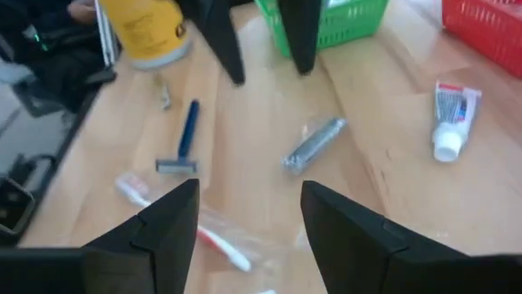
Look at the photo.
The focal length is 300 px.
Can you tell me the distance from the gripper's fingers to the tube at 456,98?
About 244 mm.

